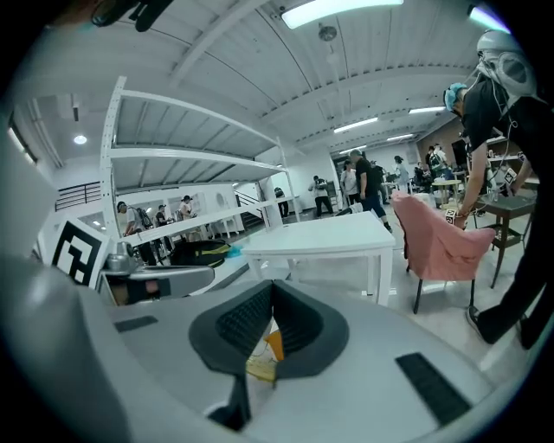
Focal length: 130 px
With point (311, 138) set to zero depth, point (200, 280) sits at -12 feet.
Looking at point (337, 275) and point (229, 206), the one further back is point (229, 206).
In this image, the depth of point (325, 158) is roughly 15 feet.
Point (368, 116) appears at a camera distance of 9 feet.
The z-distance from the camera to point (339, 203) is 16 feet.
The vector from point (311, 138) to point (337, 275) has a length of 14 feet.
